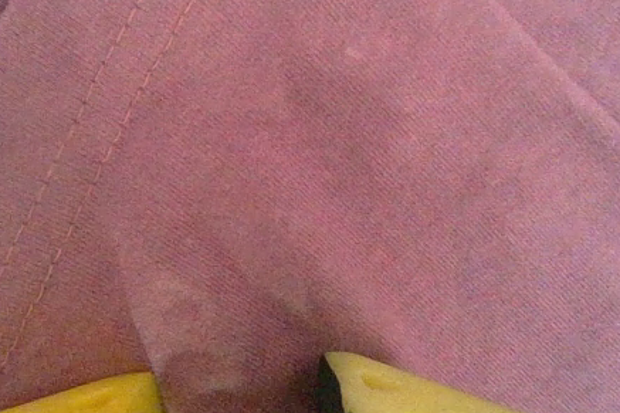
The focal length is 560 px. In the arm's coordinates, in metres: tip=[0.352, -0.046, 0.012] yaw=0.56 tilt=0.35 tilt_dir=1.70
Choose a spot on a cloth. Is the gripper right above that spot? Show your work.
Cloth: at (292, 98)
Spot straight below the gripper: (234, 384)
Gap right in the picture ≈ 0.010 m
Gap up in the picture ≈ 0.047 m
Picture right, in the arm's axes = (cos(yaw), sin(yaw)) = (cos(0.56), sin(0.56)) = (0.847, 0.531)
Picture up, in the arm's axes = (-sin(yaw), cos(yaw)) = (-0.531, 0.847)
Move = gap right * picture right + gap up * picture up = 0.010 * (0.847, 0.531) + 0.047 * (-0.531, 0.847) = (-0.016, 0.045) m
Target = tip + move = (0.352, -0.046) + (-0.016, 0.045) = (0.336, -0.001) m
Distance to move = sqrt((-0.016)^2 + 0.045^2) = 0.048 m
Lined up (within 0.02 m)? 0.048 >= 0.02, so no
